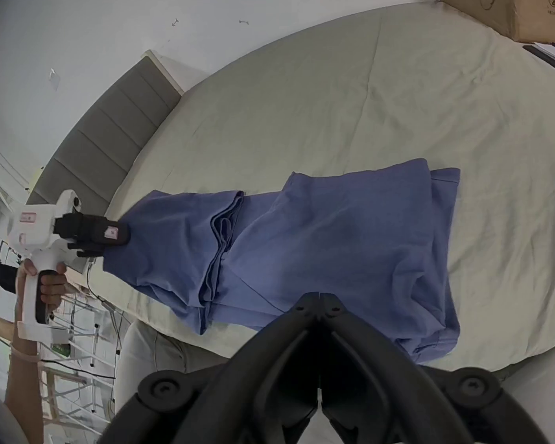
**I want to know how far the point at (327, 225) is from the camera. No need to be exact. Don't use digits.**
twenty-two centimetres

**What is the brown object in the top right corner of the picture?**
A cardboard box

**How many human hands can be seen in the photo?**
One human hand can be seen.

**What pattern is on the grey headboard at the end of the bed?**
Lines dividing it into panels

